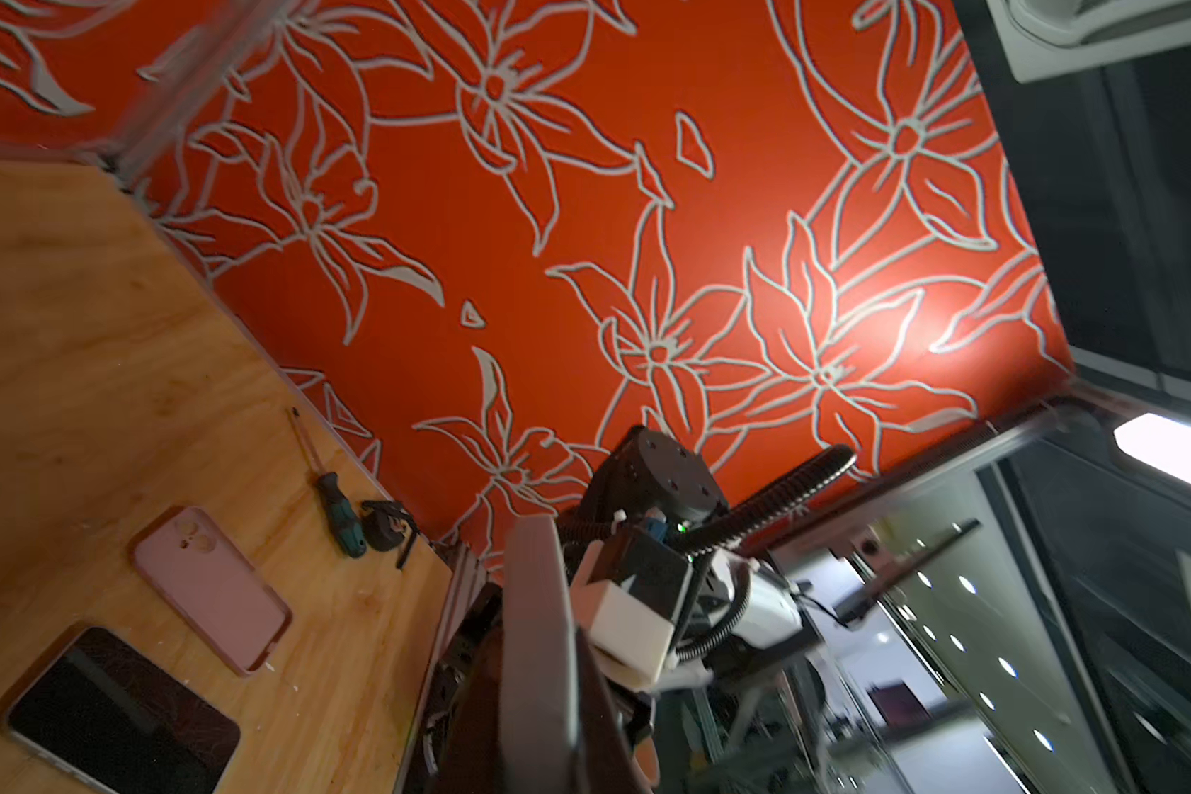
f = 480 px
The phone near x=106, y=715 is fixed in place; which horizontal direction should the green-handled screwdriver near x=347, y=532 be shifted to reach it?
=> Left
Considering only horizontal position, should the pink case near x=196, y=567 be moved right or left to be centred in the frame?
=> Right
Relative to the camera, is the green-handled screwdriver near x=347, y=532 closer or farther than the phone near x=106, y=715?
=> Farther
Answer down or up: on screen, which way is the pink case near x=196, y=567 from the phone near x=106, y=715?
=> Up
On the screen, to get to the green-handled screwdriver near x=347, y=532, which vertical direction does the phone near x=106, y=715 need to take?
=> Up
